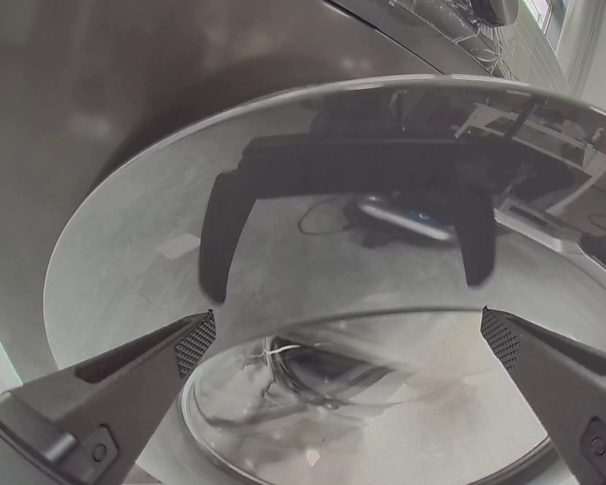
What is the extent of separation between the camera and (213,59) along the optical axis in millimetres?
113

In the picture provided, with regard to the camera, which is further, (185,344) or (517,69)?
(517,69)

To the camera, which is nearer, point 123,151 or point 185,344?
point 185,344

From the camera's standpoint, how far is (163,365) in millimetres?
79

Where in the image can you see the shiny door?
(150, 227)

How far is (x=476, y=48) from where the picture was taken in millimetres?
149

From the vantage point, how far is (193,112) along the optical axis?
0.414 ft

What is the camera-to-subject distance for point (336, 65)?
0.135 meters

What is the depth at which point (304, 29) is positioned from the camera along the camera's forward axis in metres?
0.116

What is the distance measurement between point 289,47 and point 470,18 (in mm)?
138

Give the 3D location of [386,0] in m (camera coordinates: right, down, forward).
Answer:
(0.044, -0.134, 0.113)

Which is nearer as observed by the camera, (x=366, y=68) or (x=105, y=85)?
(x=105, y=85)

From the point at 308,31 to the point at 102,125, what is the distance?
0.376 ft

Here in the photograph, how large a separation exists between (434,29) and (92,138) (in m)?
0.211

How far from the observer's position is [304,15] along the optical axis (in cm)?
11.1

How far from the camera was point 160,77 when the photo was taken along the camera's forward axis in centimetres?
11.0

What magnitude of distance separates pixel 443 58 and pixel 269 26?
126 mm

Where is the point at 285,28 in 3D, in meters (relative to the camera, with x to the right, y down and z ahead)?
(-0.012, -0.105, 0.113)
